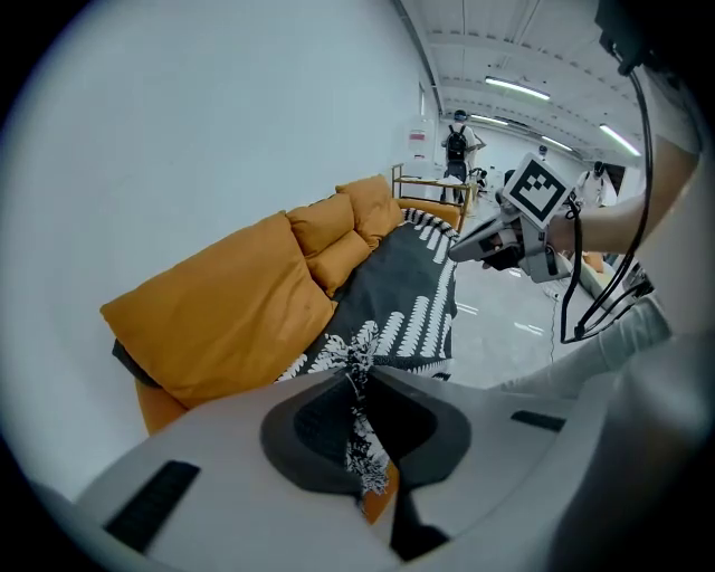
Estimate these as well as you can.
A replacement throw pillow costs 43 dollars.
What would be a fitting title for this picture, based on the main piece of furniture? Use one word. Sofa
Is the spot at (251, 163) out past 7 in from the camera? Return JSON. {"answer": true}
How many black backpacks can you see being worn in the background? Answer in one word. One
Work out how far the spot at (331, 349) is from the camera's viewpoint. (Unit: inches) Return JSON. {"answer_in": 17.8}
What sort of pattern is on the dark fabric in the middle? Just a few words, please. White leafy or zigzag stripes
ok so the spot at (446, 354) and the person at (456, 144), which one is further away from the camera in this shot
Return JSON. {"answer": "person at (456, 144)"}
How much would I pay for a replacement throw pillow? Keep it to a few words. 43 dollars
